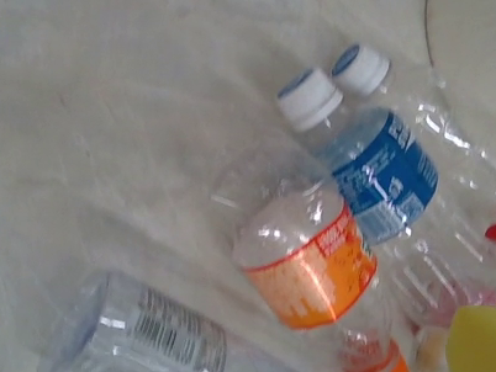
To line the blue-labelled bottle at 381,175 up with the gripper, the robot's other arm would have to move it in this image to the left.
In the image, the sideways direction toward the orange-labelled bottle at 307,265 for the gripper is right.
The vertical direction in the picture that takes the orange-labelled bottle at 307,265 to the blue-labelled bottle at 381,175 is up.
